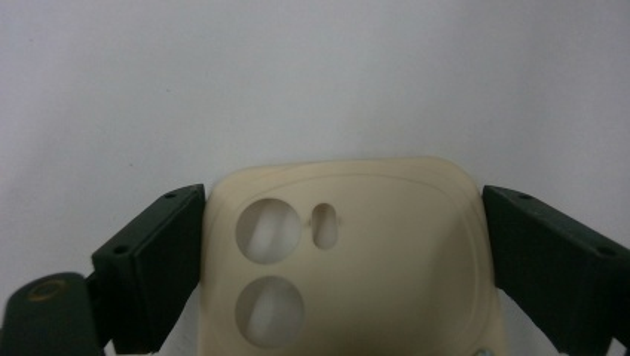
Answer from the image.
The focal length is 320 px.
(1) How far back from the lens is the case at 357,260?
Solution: 8.3 cm
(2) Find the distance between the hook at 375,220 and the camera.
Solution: Not found
